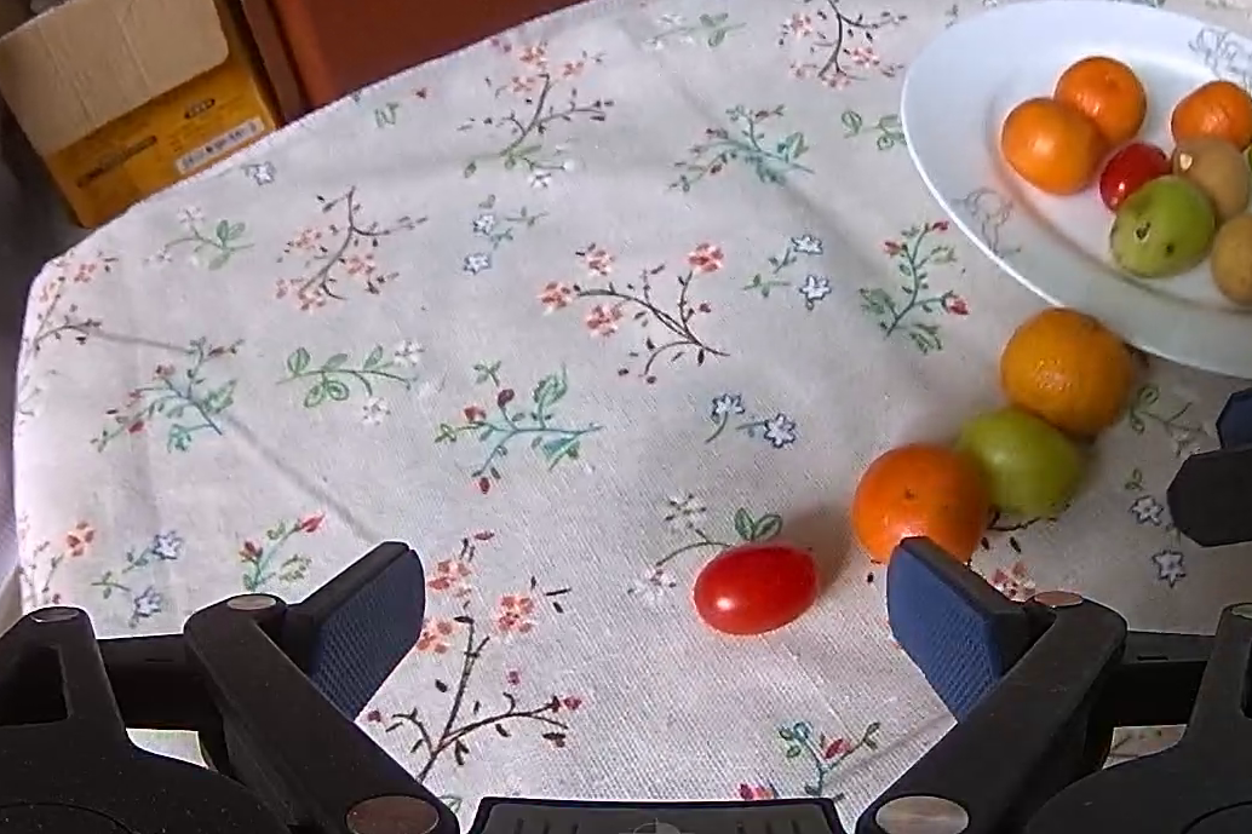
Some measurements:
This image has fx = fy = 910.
What's the actual width across the cherry tomato? I need it in centimetres.
I'd say 2.7 cm.

what depth is the cherry tomato at
I need it in centimetres.
18.5 cm from the camera.

Compare the depth of the small orange and the flowered tablecloth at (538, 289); which is closer to the camera?
Should be the small orange.

